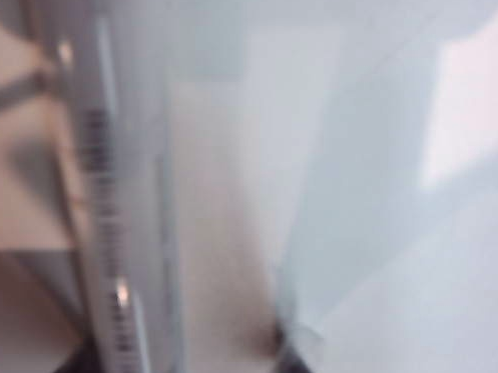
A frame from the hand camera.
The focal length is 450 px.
From the gripper's perspective, how far above or below its aim is the black marker at pixel 102,173? Use a full sentence. Viewed through the wrist-mounted camera, the black marker at pixel 102,173 is displaced vertically from the gripper's boresight by 0.041 m up.
Right or left: which way to slide the gripper toward the black marker at pixel 102,173? Use a full sentence. In the photo, the black marker at pixel 102,173 is found to the left of the gripper.
Could you estimate how far the black marker at pixel 102,173 is from the camera? Use a full sentence. The distance between the camera and the black marker at pixel 102,173 comes out to 0.074 m.
